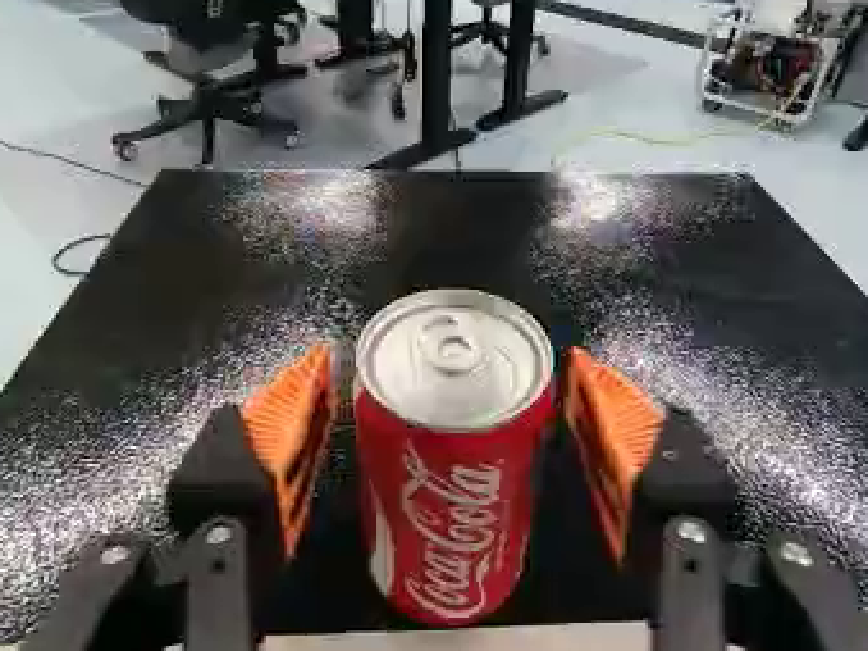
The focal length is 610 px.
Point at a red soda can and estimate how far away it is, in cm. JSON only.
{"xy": [459, 513], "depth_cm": 16.5}
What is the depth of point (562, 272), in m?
0.373
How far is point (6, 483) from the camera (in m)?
0.243
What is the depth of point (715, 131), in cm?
268.8
